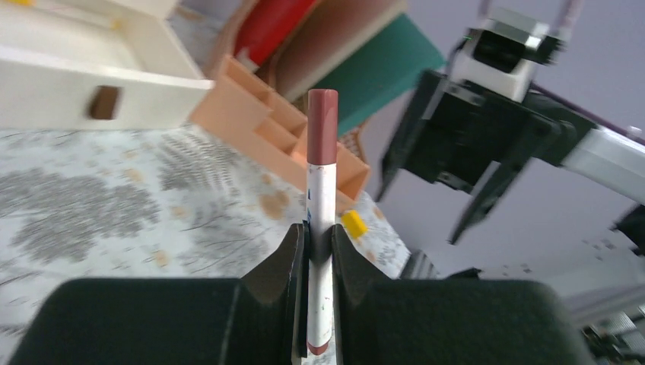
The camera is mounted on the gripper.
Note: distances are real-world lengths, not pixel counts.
Prompt: What's the distance between the spot at pixel (290,20) and the spot at pixel (99,182)? Use a full sentence.
Response: The segment joining the spot at pixel (290,20) and the spot at pixel (99,182) has a length of 0.324 meters.

Prompt: distance from camera to the spot at pixel (178,17)? Use a full sentence.
Response: The depth at the spot at pixel (178,17) is 0.617 meters.

Prompt: Compute the depth of the spot at pixel (290,20) in camera coordinates. Use a full sentence.
Response: The picture puts the spot at pixel (290,20) at a depth of 0.463 meters.

Prompt: How much distance separates the camera from the spot at pixel (529,252)? Use a full sentence.
Response: In this image, the depth of the spot at pixel (529,252) is roughly 0.773 meters.

Prompt: farther from camera: the spot at pixel (99,182) than the spot at pixel (586,210)? True or false?
Response: false

Prompt: distance from camera to the spot at pixel (277,222)? Use a full sentence.
Response: The spot at pixel (277,222) appears at a camera distance of 0.474 meters.

